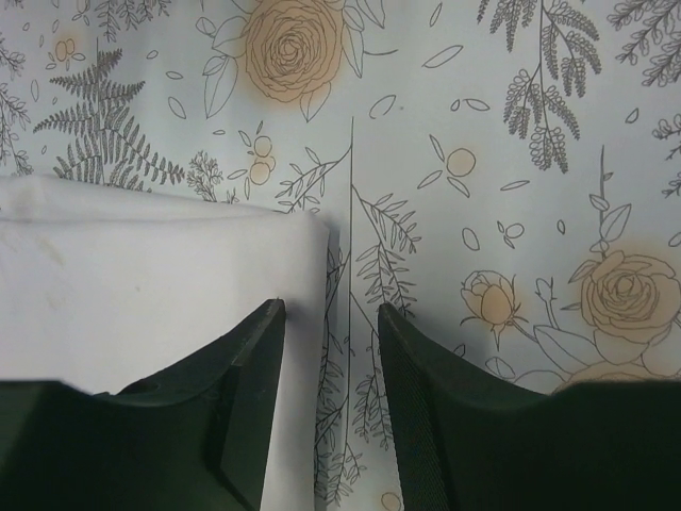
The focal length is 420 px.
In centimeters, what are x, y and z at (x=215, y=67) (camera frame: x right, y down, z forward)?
(-4.7, -7.8, 16.8)

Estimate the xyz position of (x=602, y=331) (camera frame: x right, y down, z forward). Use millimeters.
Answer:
(84, 22, 128)

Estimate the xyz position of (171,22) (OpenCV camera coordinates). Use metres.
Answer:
(-0.067, -0.099, 0.173)

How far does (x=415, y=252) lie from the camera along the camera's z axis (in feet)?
0.482

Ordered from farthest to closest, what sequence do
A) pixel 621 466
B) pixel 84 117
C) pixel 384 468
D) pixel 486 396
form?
pixel 84 117 → pixel 384 468 → pixel 486 396 → pixel 621 466

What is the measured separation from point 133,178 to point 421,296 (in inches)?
5.52

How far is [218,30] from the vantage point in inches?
6.50

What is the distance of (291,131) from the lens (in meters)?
0.159

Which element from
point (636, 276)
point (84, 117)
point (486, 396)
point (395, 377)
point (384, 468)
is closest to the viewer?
point (486, 396)

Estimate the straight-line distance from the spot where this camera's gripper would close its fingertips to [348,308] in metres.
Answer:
0.013

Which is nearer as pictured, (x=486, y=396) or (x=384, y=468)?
(x=486, y=396)

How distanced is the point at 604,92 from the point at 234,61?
0.425 feet

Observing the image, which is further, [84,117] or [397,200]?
[84,117]

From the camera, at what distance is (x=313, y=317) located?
0.156 m

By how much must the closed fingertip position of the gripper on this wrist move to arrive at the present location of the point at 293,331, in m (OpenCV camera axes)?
(-0.013, 0.009, 0.010)

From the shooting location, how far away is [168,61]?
0.176 m

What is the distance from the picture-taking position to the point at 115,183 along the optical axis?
0.196 meters

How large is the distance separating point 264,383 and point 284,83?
0.362 ft

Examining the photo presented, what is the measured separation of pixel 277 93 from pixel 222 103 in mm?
25

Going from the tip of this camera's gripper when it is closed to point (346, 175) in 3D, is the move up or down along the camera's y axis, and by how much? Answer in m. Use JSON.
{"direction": "up", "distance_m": 0.049}

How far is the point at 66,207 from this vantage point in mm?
203

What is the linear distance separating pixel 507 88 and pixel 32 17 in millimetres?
224

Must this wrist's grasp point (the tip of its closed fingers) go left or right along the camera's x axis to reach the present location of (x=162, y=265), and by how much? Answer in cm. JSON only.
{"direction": "left", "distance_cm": 7.0}

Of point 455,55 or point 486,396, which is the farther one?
point 455,55

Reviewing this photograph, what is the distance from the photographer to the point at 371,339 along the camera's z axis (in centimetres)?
15.7

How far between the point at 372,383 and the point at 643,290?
9.4 cm

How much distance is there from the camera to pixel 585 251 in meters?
0.127
